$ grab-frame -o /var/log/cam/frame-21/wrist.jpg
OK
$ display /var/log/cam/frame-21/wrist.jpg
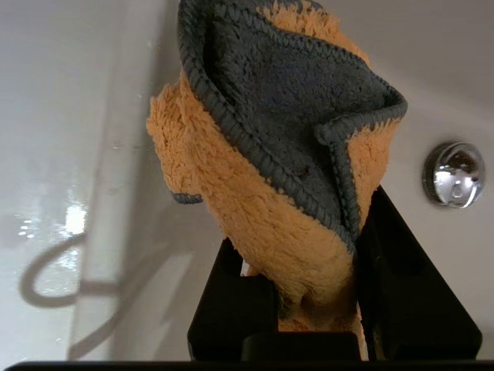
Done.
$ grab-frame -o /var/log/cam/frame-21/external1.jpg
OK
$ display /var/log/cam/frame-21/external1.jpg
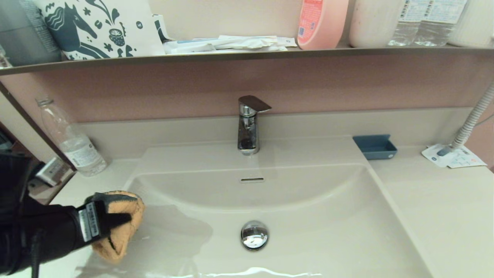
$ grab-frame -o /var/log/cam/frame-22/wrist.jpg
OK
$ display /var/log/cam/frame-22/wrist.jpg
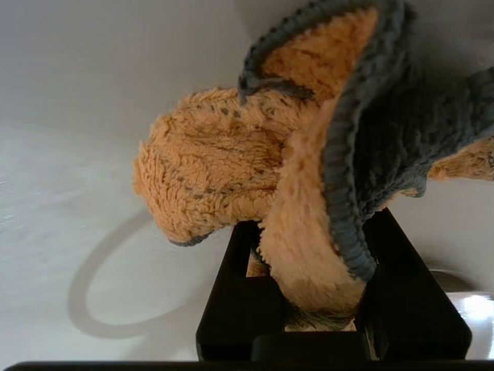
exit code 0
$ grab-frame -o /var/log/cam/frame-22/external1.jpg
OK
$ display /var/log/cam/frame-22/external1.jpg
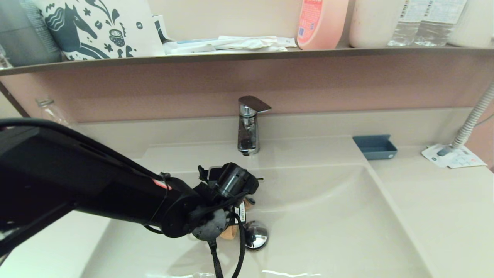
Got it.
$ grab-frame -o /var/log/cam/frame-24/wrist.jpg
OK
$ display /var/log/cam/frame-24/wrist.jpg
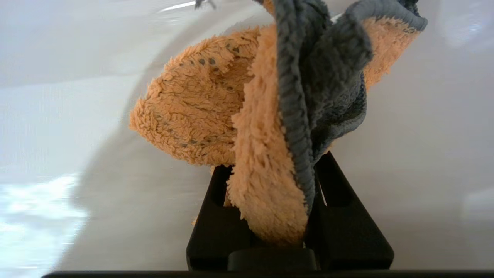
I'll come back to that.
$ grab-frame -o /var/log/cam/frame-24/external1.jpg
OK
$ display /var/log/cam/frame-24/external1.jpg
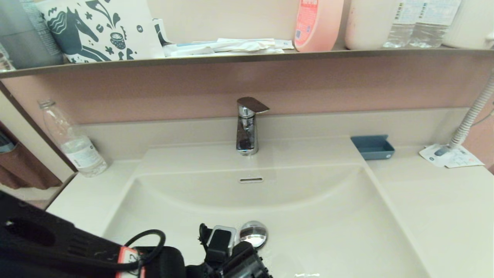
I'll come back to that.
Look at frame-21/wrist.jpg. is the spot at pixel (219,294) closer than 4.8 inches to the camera Yes.
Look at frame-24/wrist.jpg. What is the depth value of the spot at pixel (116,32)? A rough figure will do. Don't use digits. Five inches.
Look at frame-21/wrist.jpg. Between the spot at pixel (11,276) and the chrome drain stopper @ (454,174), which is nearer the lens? The spot at pixel (11,276).
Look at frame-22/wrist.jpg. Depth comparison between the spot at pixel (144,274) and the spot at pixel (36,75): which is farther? The spot at pixel (144,274).
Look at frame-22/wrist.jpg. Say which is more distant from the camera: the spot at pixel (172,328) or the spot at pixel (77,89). The spot at pixel (172,328).
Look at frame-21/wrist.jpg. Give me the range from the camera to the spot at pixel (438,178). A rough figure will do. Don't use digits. Twelve inches.
